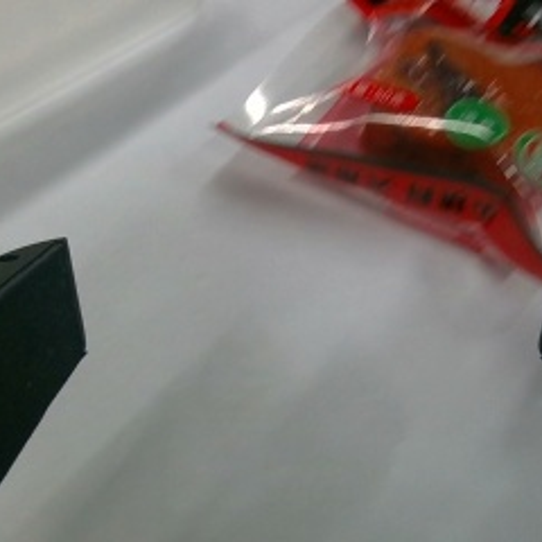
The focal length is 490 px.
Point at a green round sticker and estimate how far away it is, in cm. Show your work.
Pixel: (479, 129)
Edges: (450, 124), (509, 124)
Apparent size = 509 - 450 = 59 px
Real size ≈ 1.6 cm
Depth = focal length × real size / apparent size = 490 × 1.6 / 59 = 13.3 cm
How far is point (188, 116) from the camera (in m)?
0.176
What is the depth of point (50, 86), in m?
0.180
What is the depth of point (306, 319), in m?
0.136
